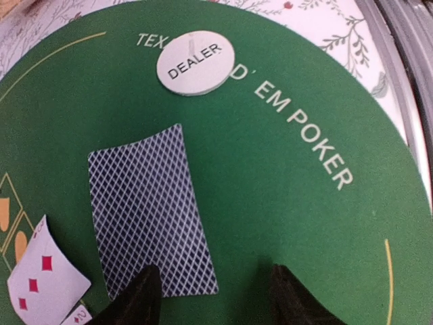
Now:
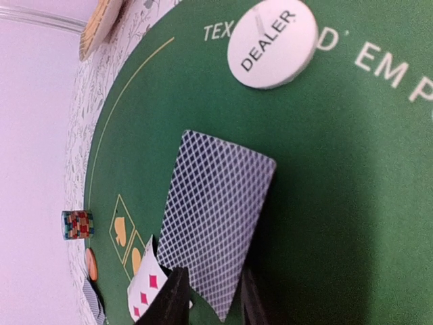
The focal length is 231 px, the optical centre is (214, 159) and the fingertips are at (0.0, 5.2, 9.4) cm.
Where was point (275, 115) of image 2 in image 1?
[187, 115]
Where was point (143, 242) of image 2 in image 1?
[31, 224]
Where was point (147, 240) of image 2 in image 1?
[37, 220]
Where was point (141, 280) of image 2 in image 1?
[28, 266]
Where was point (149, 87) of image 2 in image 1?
[67, 70]
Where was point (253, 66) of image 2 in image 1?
[178, 76]
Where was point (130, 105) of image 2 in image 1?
[38, 83]
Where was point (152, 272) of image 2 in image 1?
[46, 253]
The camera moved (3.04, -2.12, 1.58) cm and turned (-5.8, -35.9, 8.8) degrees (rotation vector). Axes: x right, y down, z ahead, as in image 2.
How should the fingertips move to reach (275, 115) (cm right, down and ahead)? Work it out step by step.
Match in image 1: (187, 115)
Lens distortion: small
With the camera's turn undone = (187, 115) rotated by (5.8, 35.9, -8.8) degrees = (334, 75)
Disparity in x = 334 - 275 = 59 px
Pixels from centre = 334 - 214 = 120 px
Depth = (focal length * move right - pixels from centre * move ahead) / disparity = (231 * 3.04 - 120 * 1.58) / 59 = (702.24 - 189.6) / 59 = 512.64 / 59 = 8.7 cm
Right of the camera = (x - centre x) * depth / focal length = (275 - 214) * 8.7 / 231 = 2.3 cm
Down from the camera = (y - centre y) * depth / focal length = (115 - 159) * 8.7 / 231 = -1.7 cm
From the fingertips = (right, down, depth) - fingertips = (2.3, -1.7, 8.7) - (0.0, 5.2, 9.4) = (2.3, -6.9, -0.7) cm
Would the fingertips close on that exact spot? no
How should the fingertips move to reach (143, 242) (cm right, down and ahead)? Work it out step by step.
Match in image 1: (31, 224)
Lens distortion: too large to triangulate
Depth ≈ 16.5 cm
Right of the camera ≈ -5.5 cm
Down from the camera ≈ 6.4 cm
From the fingertips = (right, down, depth) - fingertips = (-5.5, 6.4, 16.5) - (0.0, 5.2, 9.4) = (-5.5, 1.2, 7.1) cm
Would the fingertips close on that exact spot? no
